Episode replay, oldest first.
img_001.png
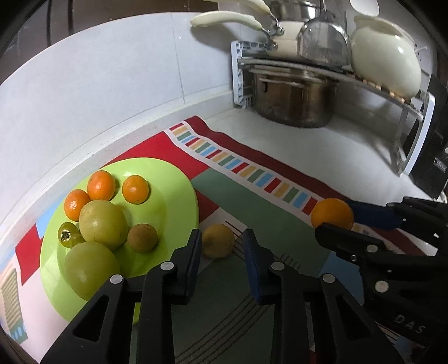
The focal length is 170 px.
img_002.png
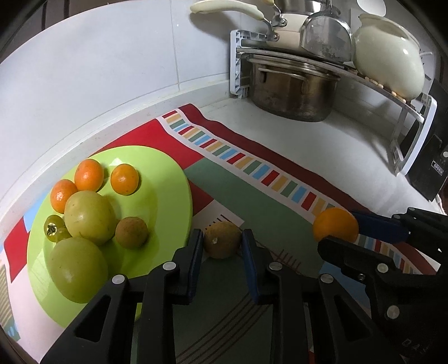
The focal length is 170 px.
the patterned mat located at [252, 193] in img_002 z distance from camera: 16.9 centimeters
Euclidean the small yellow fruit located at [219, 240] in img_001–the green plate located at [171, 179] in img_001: 9.3 centimeters
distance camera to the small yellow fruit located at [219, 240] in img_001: 12.8 centimeters
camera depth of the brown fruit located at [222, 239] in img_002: 11.5 centimeters
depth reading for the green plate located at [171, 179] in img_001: 18.5 centimeters
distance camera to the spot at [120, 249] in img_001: 13.8 centimeters
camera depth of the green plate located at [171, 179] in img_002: 15.9 centimeters
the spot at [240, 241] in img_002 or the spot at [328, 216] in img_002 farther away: the spot at [240, 241] in img_002
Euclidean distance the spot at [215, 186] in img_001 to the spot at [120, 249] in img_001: 12.4 centimeters
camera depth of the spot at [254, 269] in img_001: 7.7 centimeters
